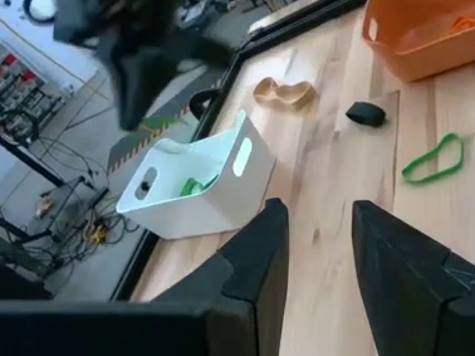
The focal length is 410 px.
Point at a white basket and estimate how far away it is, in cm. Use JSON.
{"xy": [231, 155], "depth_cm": 47.7}
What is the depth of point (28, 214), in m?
3.40
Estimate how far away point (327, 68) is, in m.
0.65
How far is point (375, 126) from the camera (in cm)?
48.4
